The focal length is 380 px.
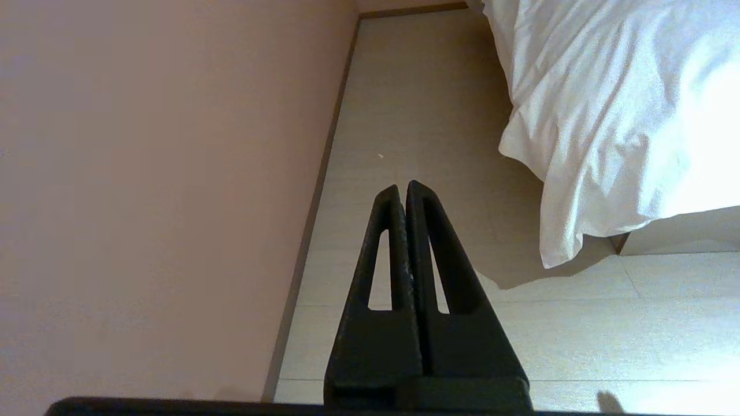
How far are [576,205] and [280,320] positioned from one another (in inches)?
27.67

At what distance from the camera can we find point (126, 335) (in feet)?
1.49

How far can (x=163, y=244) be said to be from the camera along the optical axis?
1.724 feet

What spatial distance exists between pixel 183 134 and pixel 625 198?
28.68 inches

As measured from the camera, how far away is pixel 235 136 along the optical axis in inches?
29.14

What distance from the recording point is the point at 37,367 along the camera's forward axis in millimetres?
349

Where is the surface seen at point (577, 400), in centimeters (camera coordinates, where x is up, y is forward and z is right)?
(-38.0, 76.0, 41.8)

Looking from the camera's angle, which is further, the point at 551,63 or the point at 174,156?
the point at 551,63

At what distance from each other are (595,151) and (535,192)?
0.56m

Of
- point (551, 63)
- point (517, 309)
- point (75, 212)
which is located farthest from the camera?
point (517, 309)

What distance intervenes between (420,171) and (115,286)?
40.45 inches

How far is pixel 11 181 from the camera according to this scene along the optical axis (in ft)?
1.09

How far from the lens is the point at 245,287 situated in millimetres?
761

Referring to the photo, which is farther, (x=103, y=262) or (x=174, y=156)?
(x=174, y=156)

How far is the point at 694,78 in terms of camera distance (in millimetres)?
581

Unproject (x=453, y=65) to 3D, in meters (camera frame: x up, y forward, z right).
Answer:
(0.735, 1.843, 0.401)

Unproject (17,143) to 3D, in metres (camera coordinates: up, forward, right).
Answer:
(0.065, 0.339, -0.323)

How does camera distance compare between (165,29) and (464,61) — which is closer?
(165,29)

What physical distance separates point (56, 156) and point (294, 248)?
694 millimetres

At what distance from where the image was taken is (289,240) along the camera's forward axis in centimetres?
100.9

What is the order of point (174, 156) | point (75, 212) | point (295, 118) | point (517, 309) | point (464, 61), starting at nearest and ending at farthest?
1. point (75, 212)
2. point (174, 156)
3. point (517, 309)
4. point (295, 118)
5. point (464, 61)

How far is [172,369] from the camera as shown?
53.5 centimetres

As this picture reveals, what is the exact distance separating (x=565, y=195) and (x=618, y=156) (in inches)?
4.41
